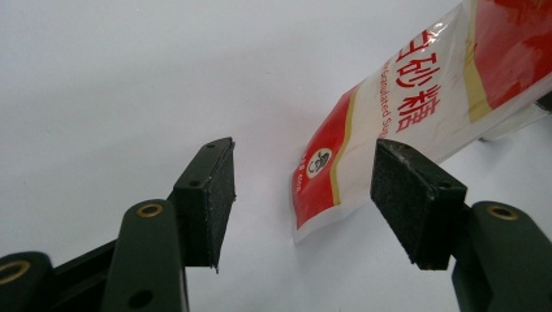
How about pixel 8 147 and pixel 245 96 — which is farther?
pixel 245 96

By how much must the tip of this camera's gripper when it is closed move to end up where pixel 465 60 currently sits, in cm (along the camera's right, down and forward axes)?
(6.7, -4.1, 0.2)

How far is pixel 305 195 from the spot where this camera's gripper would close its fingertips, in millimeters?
74

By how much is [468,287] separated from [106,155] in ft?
0.631

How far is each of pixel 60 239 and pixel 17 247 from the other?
0.018 m

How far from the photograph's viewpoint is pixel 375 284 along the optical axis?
7.93 inches

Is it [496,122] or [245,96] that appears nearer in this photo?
[496,122]

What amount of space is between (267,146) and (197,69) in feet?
0.284

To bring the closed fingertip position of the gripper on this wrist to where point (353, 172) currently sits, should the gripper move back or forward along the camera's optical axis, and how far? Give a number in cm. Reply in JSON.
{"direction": "forward", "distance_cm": 3.9}

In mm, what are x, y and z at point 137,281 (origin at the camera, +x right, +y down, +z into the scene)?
(-26, 23, 52)

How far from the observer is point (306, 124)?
24.7 cm

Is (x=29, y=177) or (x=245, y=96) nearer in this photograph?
(x=29, y=177)

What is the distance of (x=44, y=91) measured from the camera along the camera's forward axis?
0.182 m

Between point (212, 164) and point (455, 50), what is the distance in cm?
11.8

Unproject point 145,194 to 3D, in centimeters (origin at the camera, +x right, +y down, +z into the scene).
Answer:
(-8.2, 2.4, 17.6)

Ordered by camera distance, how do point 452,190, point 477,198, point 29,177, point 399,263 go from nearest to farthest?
point 452,190
point 29,177
point 399,263
point 477,198

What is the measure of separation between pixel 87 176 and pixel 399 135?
0.176 meters

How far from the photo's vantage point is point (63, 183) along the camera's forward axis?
16.4cm

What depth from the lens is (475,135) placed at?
9.0 centimetres

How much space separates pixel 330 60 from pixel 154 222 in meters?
0.273

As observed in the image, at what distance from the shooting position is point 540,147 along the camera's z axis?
1.216 feet

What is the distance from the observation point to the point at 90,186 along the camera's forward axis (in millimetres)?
168

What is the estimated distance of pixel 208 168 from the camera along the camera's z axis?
0.085 meters

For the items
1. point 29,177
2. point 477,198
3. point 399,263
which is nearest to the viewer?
point 29,177

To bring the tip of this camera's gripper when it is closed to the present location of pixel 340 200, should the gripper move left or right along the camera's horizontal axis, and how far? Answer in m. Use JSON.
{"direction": "right", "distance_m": 0.025}

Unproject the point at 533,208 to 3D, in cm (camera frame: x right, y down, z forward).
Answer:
(28.4, 5.8, 31.0)

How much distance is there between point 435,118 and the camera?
11.3 cm
